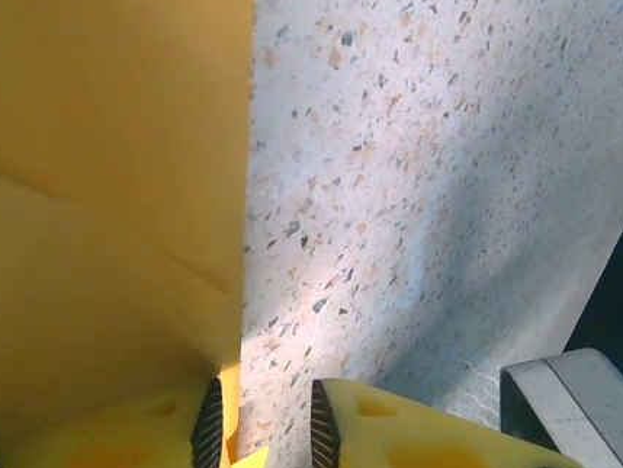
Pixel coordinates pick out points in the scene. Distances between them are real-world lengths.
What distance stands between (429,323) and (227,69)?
0.438ft

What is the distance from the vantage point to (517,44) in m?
0.140

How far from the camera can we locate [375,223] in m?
0.121

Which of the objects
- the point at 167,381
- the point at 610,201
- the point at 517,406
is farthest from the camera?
the point at 610,201

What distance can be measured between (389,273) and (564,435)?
0.049m

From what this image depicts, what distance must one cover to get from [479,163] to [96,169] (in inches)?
4.69

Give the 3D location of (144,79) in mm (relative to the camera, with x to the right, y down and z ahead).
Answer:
(-18, -17, 59)

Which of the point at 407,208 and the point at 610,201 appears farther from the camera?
the point at 610,201

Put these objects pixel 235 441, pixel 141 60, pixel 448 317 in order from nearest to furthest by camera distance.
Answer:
1. pixel 141 60
2. pixel 235 441
3. pixel 448 317

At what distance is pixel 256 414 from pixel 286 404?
1.1cm

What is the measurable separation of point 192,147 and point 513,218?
0.165 metres

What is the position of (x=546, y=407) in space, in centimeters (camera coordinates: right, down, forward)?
(5.1, 3.8, 13.1)

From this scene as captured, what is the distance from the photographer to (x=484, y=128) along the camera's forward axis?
0.484ft

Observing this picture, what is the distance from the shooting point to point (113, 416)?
74 mm

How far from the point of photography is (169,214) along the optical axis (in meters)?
0.071

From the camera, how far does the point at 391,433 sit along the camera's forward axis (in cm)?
7.3

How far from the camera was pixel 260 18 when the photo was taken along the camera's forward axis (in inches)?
2.71

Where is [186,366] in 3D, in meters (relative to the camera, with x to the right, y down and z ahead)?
(-0.019, 0.021, 0.088)

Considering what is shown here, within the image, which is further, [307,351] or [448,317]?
[448,317]

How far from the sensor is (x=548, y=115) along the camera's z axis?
0.187m

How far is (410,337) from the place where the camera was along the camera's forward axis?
17.5cm

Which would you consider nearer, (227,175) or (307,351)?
(227,175)

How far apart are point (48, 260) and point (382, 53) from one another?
6.3 centimetres
